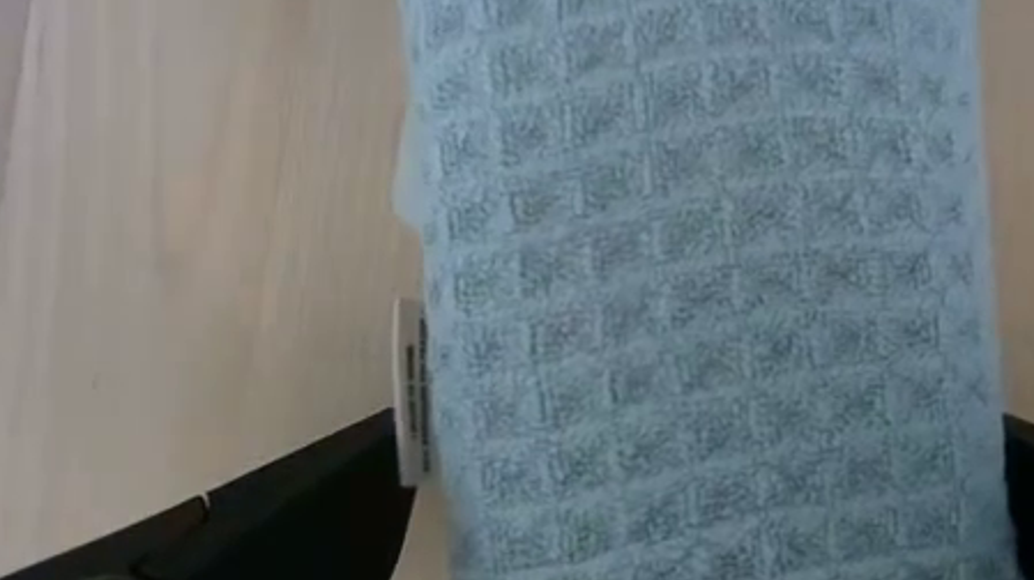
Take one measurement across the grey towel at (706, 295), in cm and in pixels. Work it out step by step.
Real size ~ 6.4 cm
Edges: (432, 317), (990, 273)
Apparent size = sqrt((990 - 432)**2 + (317 - 273)**2) = 560 px
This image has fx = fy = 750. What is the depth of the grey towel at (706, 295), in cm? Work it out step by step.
Distance from the camera = focal length * real size / apparent size = 750 * 6.4 / 560 = 8.6 cm
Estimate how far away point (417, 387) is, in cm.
9.8
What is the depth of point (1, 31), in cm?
11.6
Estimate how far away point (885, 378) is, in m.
0.084
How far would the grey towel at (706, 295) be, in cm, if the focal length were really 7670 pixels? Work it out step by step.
Distance from the camera = focal length * real size / apparent size = 7670 * 6.4 / 560 = 87.7 cm
